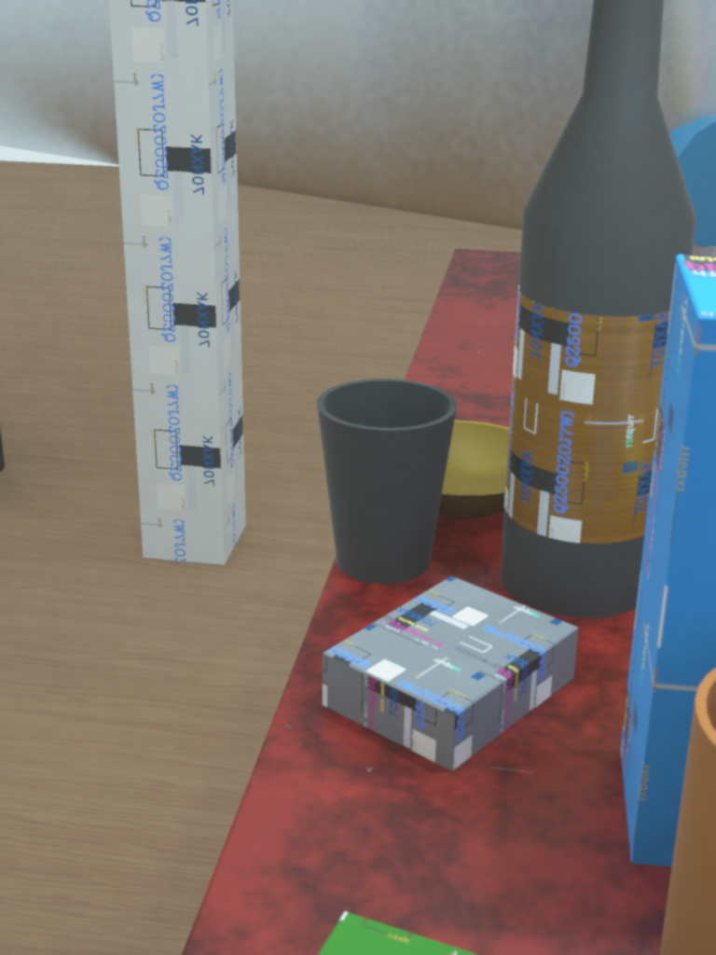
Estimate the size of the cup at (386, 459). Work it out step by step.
Real span ≈ 10.4 cm
Edges: (386, 379), (386, 583)
Span in the image = 583 - 379 = 204 px
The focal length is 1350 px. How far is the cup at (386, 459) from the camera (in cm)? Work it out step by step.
Distance = focal length * real span / span in the image = 1350 * 10.4 / 204 = 68.8 cm
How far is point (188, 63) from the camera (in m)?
1.92
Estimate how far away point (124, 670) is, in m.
1.97
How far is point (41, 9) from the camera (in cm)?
507.7
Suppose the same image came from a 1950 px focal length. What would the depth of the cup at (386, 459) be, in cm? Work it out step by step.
Distance = focal length * real span / span in the image = 1950 * 10.4 / 204 = 99.4 cm
